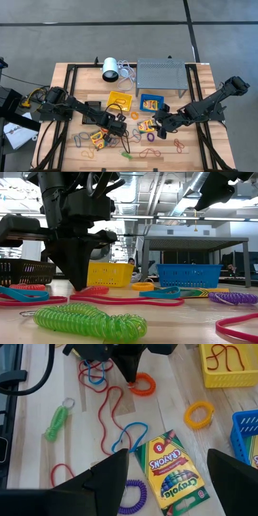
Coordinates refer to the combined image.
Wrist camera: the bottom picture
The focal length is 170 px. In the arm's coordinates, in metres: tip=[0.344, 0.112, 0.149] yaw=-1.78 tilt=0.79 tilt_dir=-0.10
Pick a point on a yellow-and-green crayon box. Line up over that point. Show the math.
Yellow-and-green crayon box: at (174, 472)
Where the gripper would land: (169, 482)
Offset right in the picture: about 0.007 m
Offset up in the picture: about 0.015 m
Picture right, in the arm's axes = (cos(yaw), sin(yaw)) = (cos(-1.78), sin(-1.78)) = (-0.208, -0.978)
Picture up, in the arm's axes = (-sin(yaw), cos(yaw)) = (0.978, -0.208)
Move = offset right * picture right + offset up * picture up = 0.007 * (-0.208, -0.978) + 0.015 * (0.978, -0.208) = (0.013, -0.010) m
Goal = tip + move = (0.344, 0.112) + (0.013, -0.010) = (0.357, 0.102) m
Length of the move = sqrt(0.013^2 + (-0.010)^2) = 0.016 m
Already lined up (within 0.02 m)? 0.016 < 0.02, so yes
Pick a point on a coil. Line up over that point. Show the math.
Coil: at (143, 385)
Where the gripper would land: (169, 482)
Offset right in the picture: about -0.044 m
Offset up in the picture: about 0.182 m
Picture right, in the arm's axes = (cos(yaw), sin(yaw)) = (cos(-1.78), sin(-1.78)) = (-0.208, -0.978)
Picture up, in the arm's axes = (-sin(yaw), cos(yaw)) = (0.978, -0.208)
Move = offset right * picture right + offset up * picture up = -0.044 * (-0.208, -0.978) + 0.182 * (0.978, -0.208) = (0.187, 0.005) m
Goal = tip + move = (0.344, 0.112) + (0.187, 0.005) = (0.531, 0.117) m
Length of the move = sqrt(0.187^2 + 0.005^2) = 0.187 m
Already lined up (within 0.02 m)? 0.187 >= 0.02, so no
